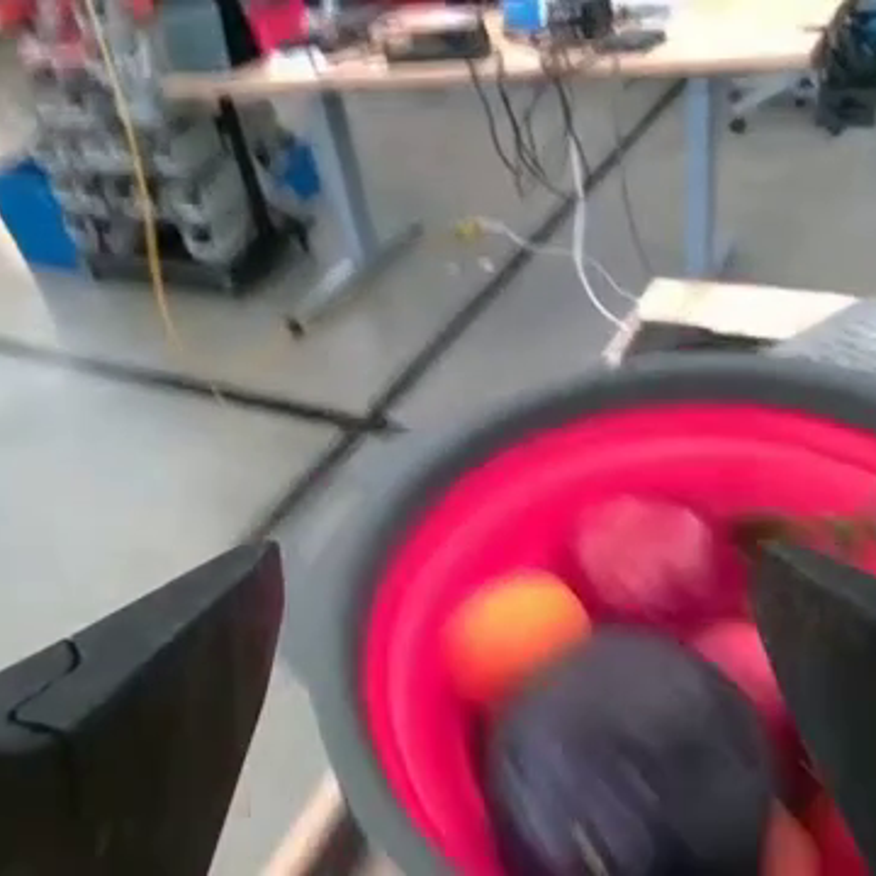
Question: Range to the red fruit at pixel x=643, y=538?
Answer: About 242 mm.

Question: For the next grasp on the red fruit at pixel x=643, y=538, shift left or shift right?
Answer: Right.

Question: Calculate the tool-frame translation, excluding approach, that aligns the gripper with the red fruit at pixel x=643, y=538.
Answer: Right by 48 mm / down by 54 mm.

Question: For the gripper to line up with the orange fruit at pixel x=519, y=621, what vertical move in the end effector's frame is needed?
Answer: Down by 65 mm.

